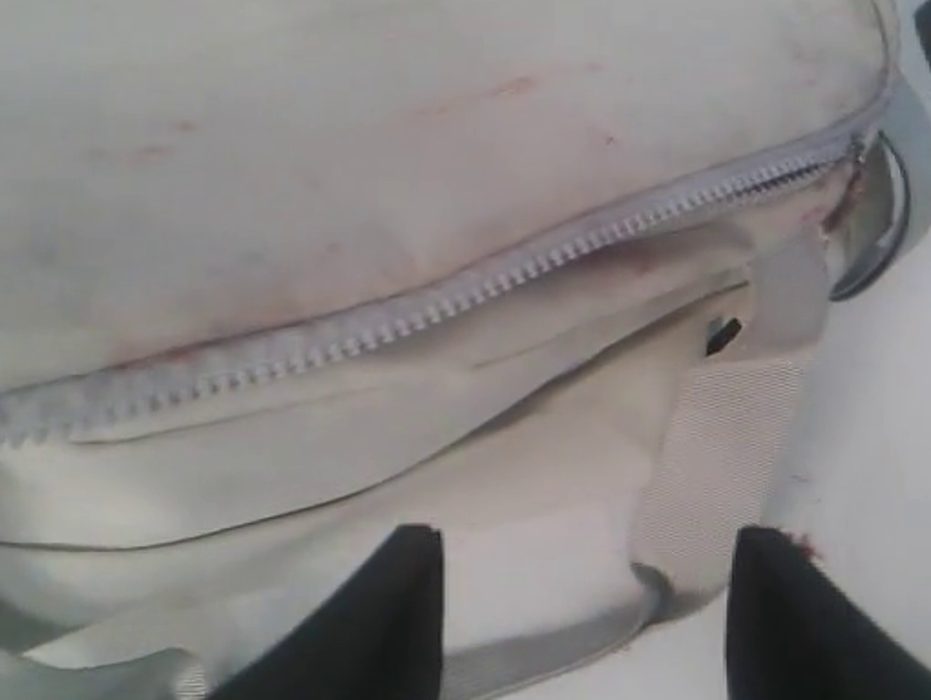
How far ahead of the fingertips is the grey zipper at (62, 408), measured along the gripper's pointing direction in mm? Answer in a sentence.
Along the gripper's pointing direction, the grey zipper at (62, 408) lies ahead of the fingertips by 54 mm.

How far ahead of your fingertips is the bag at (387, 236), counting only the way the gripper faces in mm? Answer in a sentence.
Only counting the approach direction, the bag at (387, 236) is forward of the fingertip plane by 91 mm.

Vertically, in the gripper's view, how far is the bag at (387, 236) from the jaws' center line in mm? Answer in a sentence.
From the hand camera's perspective, the bag at (387, 236) is offset from the gripper centerline by 24 mm up.

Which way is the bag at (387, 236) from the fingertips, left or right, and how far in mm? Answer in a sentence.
With respect to the gripper tips, the lateral displacement of the bag at (387, 236) is 44 mm to the left.

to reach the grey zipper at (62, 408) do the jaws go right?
Nope.

